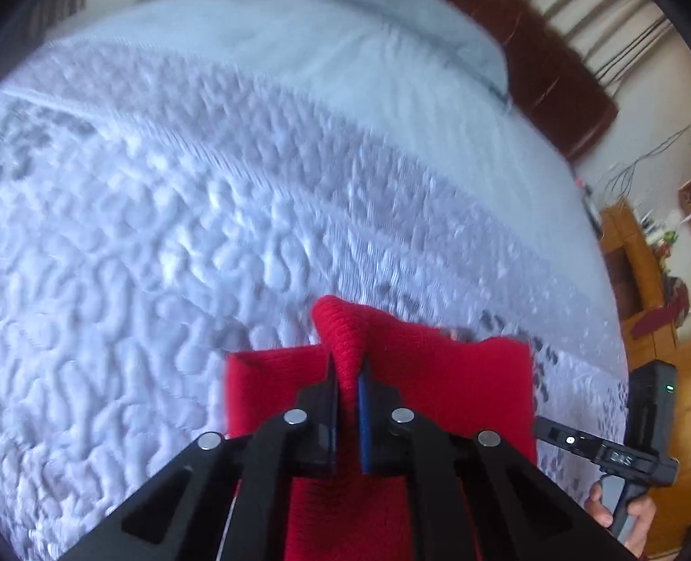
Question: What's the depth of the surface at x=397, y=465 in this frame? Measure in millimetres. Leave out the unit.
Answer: 62

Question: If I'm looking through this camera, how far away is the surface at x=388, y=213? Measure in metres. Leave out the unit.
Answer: 0.246

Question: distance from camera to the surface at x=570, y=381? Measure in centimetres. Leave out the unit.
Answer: 29.9

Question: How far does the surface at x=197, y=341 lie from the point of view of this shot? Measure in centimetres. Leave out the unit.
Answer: 12.6

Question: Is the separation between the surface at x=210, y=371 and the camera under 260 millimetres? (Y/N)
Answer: Y

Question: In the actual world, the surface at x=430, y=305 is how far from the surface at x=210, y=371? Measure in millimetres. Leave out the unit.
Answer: 173

